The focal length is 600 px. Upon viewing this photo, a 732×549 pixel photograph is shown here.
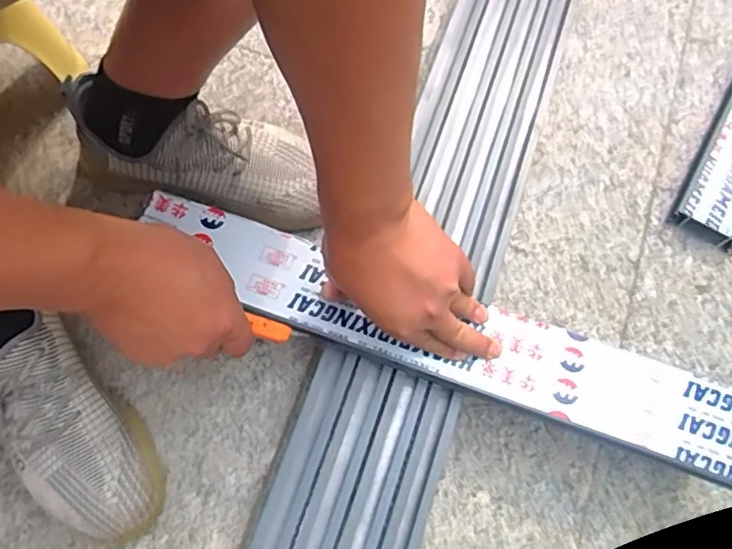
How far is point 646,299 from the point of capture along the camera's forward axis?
685 millimetres

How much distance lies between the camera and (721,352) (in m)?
0.67

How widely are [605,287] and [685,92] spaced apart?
0.30 meters

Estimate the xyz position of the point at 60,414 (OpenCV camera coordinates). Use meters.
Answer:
(-0.262, 0.120, 0.500)

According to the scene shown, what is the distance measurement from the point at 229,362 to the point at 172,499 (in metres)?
0.14

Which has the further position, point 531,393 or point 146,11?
point 531,393

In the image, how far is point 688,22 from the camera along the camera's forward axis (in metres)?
0.82

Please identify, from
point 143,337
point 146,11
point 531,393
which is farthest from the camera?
point 531,393

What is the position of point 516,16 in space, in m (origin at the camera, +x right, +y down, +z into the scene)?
(0.181, -0.310, 0.740)

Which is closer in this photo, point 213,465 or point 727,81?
point 213,465

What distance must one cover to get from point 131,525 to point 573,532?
1.365 ft

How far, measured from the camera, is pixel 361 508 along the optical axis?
53.4 centimetres

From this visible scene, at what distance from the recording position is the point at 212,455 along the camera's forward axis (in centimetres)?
58.3

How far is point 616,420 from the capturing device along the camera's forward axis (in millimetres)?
543

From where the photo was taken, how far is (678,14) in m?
0.82

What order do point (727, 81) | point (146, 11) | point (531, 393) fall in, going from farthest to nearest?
point (727, 81)
point (531, 393)
point (146, 11)

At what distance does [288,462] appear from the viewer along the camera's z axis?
1.799 ft

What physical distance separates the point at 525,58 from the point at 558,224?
0.20 metres

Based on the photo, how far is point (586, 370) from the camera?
0.55 m

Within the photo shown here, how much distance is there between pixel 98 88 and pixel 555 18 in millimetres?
525

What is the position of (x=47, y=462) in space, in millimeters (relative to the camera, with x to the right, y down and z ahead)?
(-278, 164, 508)

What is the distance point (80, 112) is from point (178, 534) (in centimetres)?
41.6

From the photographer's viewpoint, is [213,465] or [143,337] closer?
[143,337]
